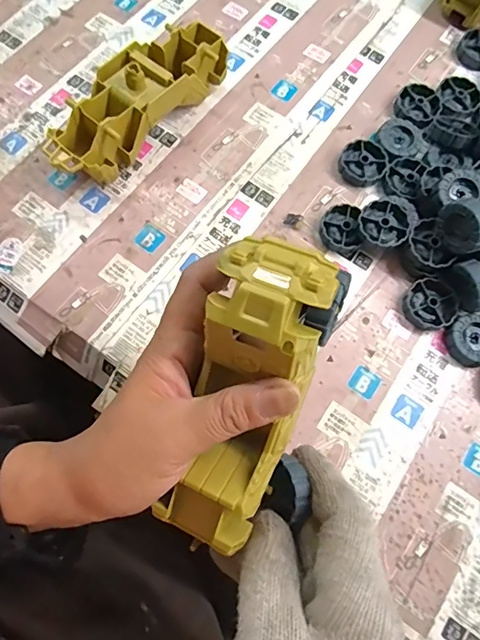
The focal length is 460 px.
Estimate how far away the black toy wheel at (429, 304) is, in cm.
35.6
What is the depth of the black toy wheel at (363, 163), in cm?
39.0
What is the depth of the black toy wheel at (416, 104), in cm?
41.1
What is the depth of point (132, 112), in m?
0.358
